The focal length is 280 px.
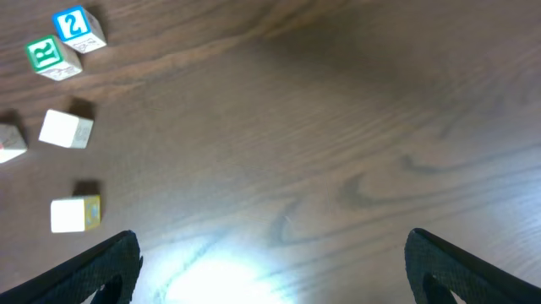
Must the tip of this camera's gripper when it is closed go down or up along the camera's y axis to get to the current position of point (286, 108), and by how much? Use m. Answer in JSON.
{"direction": "up", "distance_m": 0.082}

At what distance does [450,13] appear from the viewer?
0.319m

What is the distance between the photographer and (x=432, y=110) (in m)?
0.315

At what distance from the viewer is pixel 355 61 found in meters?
0.312

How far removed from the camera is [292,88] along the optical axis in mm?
307

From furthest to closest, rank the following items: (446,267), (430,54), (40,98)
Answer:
1. (430,54)
2. (40,98)
3. (446,267)

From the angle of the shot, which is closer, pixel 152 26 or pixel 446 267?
pixel 446 267

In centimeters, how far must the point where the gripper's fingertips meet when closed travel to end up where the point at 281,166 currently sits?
21.1

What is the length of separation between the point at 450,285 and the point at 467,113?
0.321m

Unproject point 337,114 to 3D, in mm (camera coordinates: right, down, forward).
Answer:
(79, -41, 309)

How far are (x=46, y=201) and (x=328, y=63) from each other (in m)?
0.341

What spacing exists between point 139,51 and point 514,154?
1.461 ft

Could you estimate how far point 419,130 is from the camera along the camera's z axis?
31.4cm

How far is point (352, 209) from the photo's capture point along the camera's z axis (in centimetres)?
30.7

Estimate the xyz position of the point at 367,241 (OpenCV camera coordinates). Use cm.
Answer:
(11.2, 10.2, 30.8)

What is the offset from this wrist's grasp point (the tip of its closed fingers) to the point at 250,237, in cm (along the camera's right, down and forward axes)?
(-1.9, 6.1, 20.6)

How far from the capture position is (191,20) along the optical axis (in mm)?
303

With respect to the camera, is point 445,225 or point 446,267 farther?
point 445,225

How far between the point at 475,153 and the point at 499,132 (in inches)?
1.52

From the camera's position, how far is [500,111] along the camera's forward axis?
1.048ft

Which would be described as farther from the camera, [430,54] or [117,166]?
[430,54]

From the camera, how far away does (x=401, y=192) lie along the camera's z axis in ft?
1.020

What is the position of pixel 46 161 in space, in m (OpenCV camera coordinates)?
(-0.237, 0.012, 0.291)

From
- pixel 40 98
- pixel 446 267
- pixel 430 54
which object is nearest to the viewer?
pixel 446 267

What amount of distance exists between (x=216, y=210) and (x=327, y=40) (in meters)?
0.227

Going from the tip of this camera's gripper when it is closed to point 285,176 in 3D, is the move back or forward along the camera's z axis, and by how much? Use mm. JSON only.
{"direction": "forward", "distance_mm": 210}

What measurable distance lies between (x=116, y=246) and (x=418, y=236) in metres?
0.094
